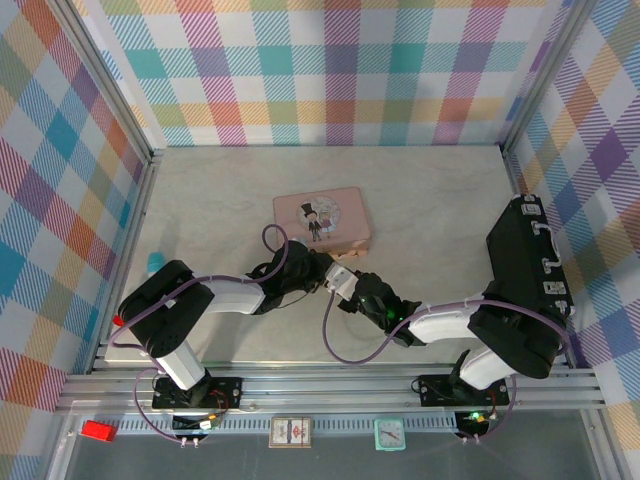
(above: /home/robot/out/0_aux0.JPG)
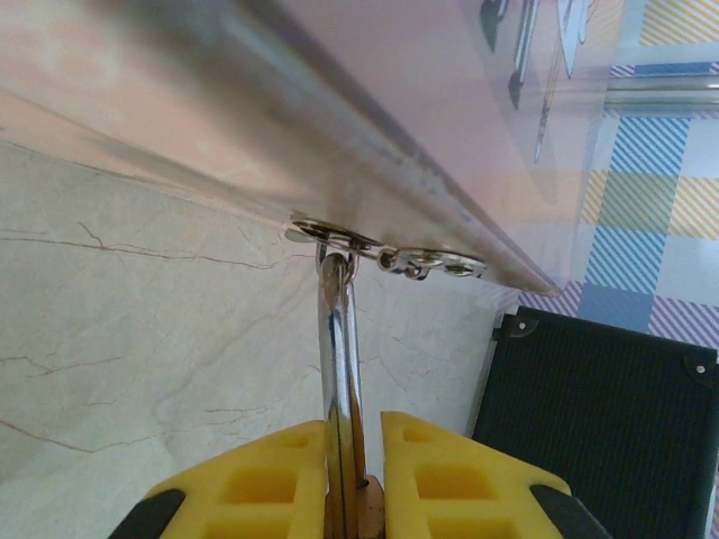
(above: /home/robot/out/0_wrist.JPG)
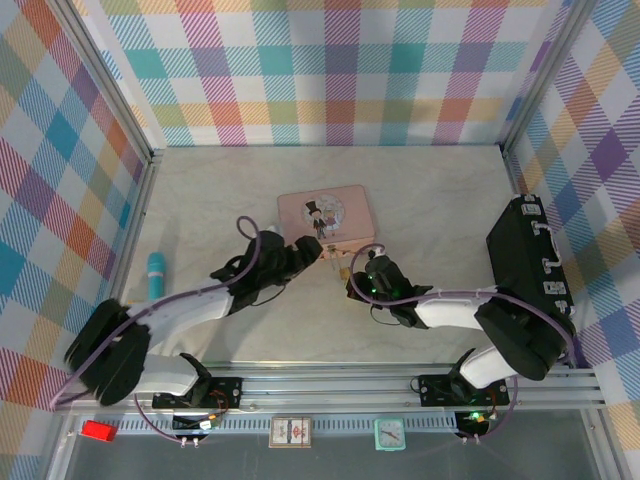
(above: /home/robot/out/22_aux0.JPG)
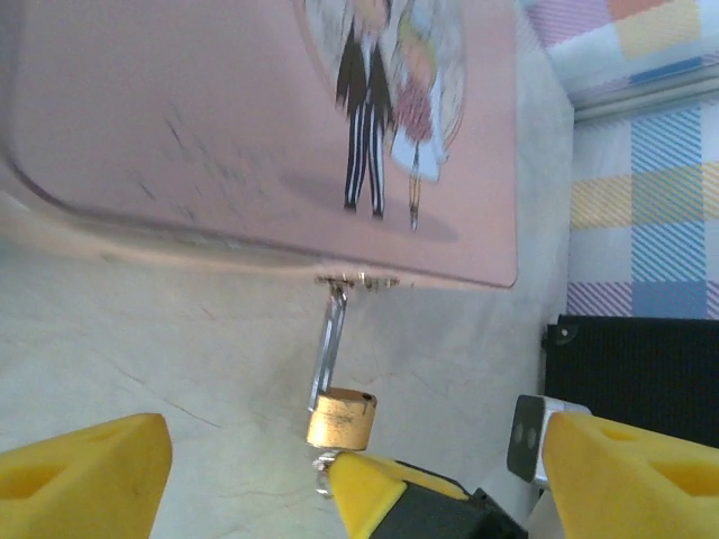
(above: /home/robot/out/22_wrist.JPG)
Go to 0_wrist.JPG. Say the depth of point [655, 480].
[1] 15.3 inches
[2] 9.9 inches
1

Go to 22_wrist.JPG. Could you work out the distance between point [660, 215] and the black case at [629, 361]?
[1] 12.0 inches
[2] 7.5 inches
1

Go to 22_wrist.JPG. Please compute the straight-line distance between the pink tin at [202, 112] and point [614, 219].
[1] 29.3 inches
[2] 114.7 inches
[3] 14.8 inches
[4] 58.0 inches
1

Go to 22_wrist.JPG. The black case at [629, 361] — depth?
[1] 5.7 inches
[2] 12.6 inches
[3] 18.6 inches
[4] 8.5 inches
3

